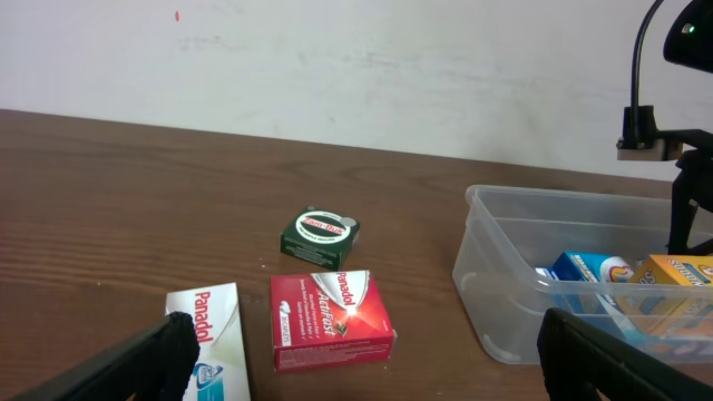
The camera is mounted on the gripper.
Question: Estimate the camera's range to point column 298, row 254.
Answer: roughly 36.2cm

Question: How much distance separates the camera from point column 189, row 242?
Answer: roughly 36.2cm

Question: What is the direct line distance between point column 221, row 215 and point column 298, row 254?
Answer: roughly 11.2cm

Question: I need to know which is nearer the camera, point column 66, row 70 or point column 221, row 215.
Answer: point column 221, row 215

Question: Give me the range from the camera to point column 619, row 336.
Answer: roughly 26.8cm

